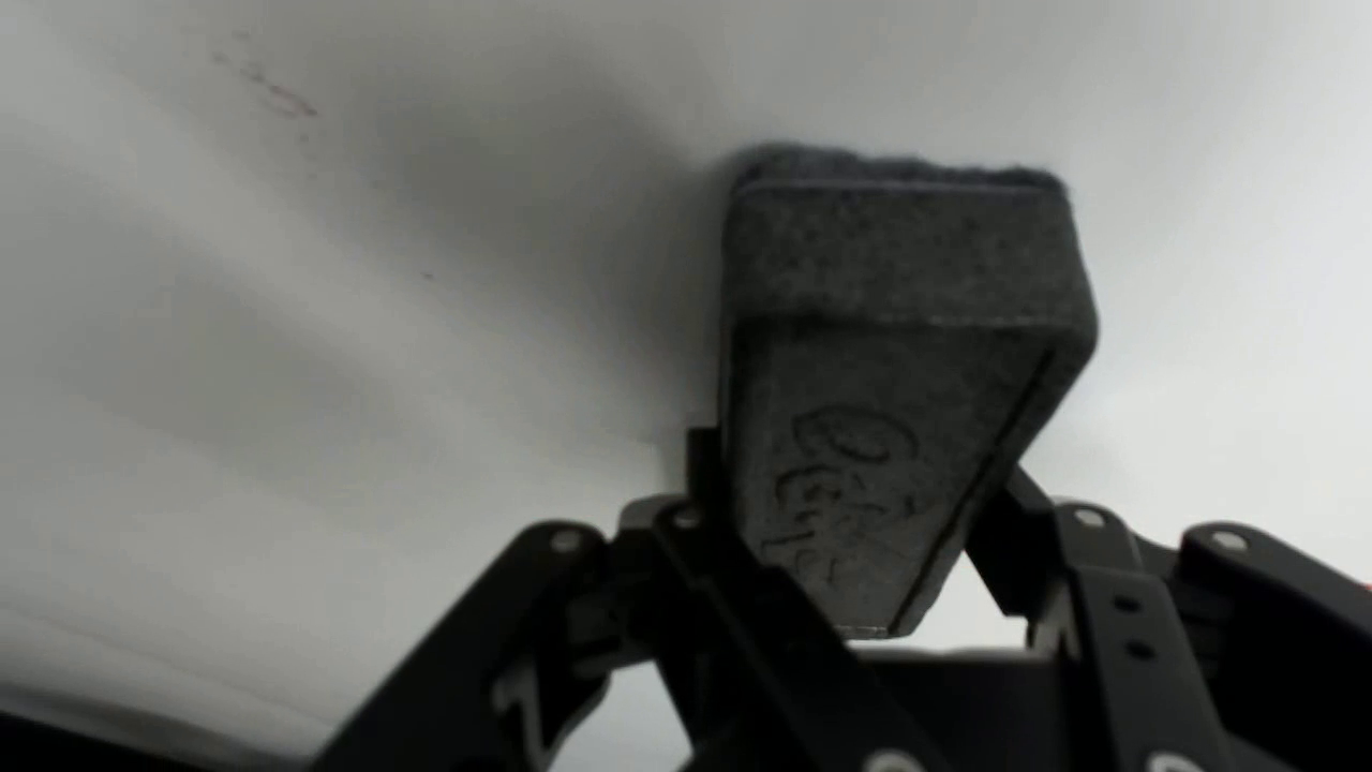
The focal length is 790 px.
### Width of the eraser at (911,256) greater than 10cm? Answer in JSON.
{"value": false}

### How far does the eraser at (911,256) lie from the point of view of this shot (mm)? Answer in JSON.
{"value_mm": 102}

